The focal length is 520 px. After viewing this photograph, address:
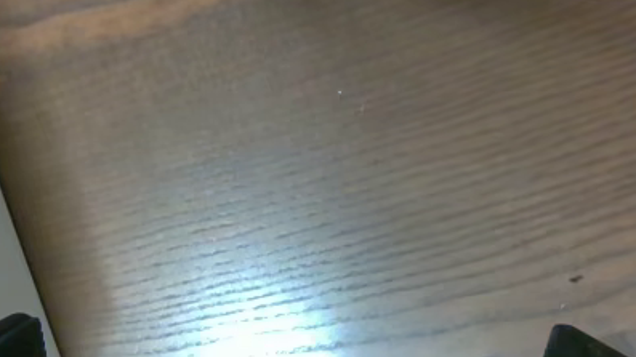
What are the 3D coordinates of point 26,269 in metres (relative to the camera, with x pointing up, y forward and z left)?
(-0.045, 0.245, 0.143)

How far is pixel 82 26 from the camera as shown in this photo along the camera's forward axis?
22.7 cm

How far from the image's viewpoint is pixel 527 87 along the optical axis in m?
0.222

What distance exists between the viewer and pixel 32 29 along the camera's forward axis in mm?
229

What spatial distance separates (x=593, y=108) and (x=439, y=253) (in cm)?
8.8

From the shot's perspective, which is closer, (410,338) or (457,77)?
(457,77)

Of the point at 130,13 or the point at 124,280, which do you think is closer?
the point at 130,13

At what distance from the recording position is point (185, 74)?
228mm

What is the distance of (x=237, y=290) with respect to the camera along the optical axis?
0.802 ft

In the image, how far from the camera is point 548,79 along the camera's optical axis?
0.221m

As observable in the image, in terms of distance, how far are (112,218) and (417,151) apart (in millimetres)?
144

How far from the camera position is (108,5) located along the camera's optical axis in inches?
8.86

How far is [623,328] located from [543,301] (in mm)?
37

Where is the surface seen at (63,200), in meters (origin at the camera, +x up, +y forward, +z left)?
(-0.011, 0.242, 0.122)

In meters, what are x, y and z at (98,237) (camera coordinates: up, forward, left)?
(-0.029, 0.244, 0.106)

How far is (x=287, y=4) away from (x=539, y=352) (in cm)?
19.1

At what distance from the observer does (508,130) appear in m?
0.225

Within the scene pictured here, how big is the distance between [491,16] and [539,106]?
0.139 ft

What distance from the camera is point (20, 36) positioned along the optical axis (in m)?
0.230

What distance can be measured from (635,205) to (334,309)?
13.7 cm
